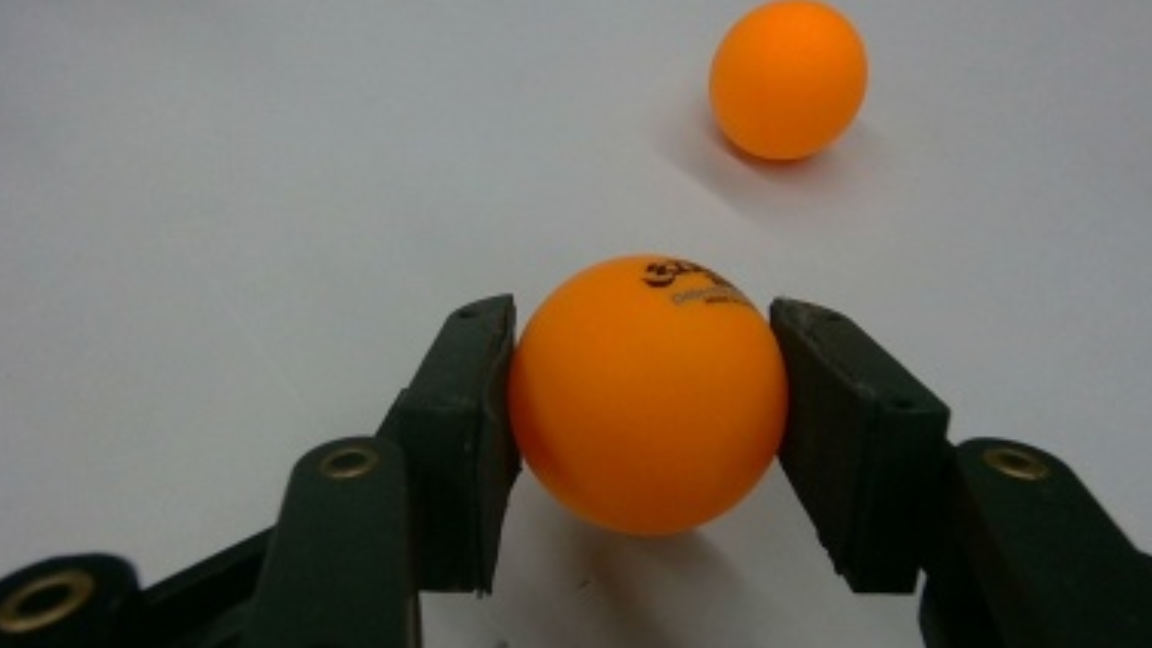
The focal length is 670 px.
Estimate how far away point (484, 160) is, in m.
0.178
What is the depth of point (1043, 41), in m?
0.227
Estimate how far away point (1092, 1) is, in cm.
24.3
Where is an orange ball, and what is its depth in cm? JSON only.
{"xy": [646, 374], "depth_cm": 6.9}
